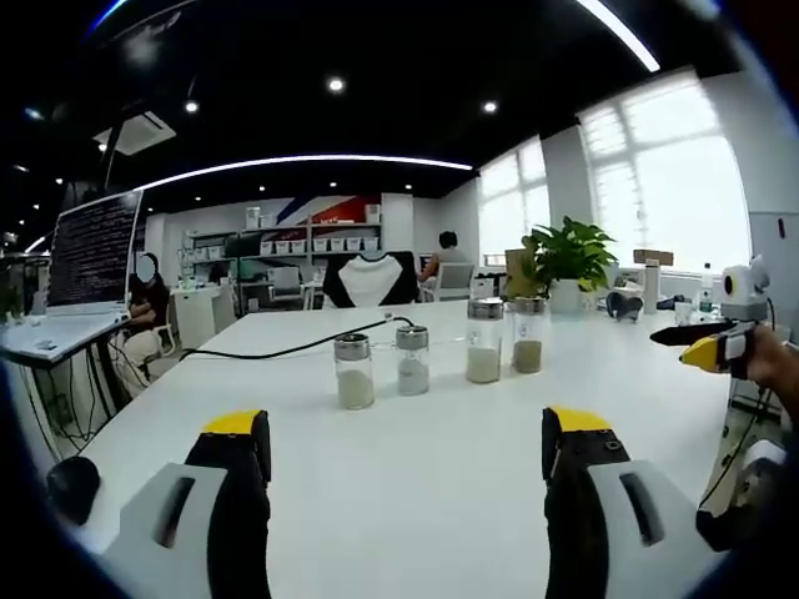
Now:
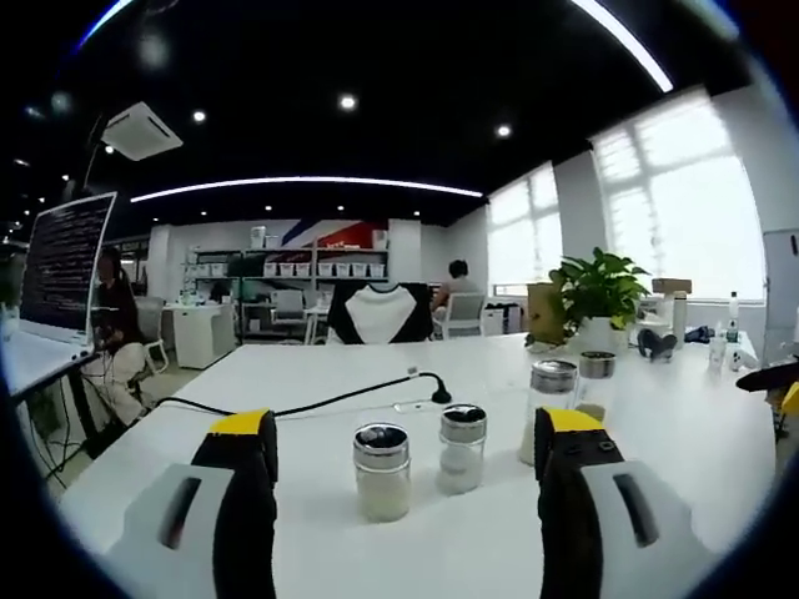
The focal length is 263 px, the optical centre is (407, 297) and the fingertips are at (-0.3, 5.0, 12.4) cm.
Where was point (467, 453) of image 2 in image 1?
[416, 359]
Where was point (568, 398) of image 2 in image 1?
[500, 328]
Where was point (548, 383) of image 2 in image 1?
[480, 312]
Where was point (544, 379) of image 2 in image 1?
[477, 309]
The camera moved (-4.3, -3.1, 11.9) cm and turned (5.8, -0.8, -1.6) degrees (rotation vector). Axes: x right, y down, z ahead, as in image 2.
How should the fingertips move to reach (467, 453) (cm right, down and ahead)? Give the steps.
Match in image 1: (416, 359)
Lens distortion: too large to triangulate
Estimated depth ~ 20.9 cm
Right of the camera ~ 5.6 cm
Down from the camera ~ 14.6 cm
Offset = (right, down, depth) - fingertips = (5.6, 14.6, 20.9) - (-0.3, 5.0, 12.4) = (5.9, 9.6, 8.5) cm
Is that point where the fingertips would close? no
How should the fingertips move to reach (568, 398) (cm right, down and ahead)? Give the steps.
Match in image 1: (500, 328)
Lens distortion: too large to triangulate
Estimated depth ~ 23.4 cm
Right of the camera ~ 17.7 cm
Down from the camera ~ 11.2 cm
Offset = (right, down, depth) - fingertips = (17.7, 11.2, 23.4) - (-0.3, 5.0, 12.4) = (18.0, 6.2, 11.0) cm
Is that point where the fingertips would close? no
